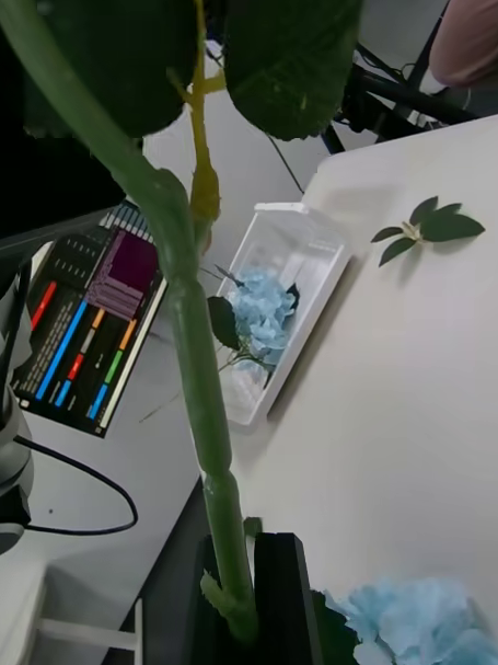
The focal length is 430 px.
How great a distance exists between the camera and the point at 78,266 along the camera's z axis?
207.2cm

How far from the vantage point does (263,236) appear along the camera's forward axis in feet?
2.896

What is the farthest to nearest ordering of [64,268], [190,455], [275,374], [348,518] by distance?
[190,455]
[64,268]
[275,374]
[348,518]

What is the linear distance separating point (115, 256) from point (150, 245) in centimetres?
18.7

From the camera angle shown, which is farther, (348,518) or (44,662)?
(44,662)

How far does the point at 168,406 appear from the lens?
2685 mm

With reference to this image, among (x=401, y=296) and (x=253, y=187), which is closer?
(x=401, y=296)

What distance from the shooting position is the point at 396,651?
0.925ft

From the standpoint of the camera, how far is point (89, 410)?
2005 millimetres

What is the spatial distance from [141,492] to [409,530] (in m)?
2.705

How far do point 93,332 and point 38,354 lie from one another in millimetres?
262

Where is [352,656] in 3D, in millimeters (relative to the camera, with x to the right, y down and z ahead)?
(76, 238, 314)

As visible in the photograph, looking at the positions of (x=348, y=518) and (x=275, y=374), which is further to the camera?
(x=275, y=374)

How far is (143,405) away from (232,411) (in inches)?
79.72

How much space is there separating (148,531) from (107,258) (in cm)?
190.0

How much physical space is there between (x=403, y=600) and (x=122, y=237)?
6.920 feet

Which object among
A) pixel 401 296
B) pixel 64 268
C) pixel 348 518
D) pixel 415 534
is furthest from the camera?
pixel 64 268

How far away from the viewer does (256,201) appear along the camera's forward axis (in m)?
2.479

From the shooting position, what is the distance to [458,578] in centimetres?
33.7

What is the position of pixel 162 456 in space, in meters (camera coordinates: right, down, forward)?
(-0.560, 0.801, 2.775)

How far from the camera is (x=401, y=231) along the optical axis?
575 millimetres

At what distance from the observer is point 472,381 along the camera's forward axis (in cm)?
39.8

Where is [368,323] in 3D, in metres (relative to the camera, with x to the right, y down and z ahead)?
(0.160, -0.012, 0.580)
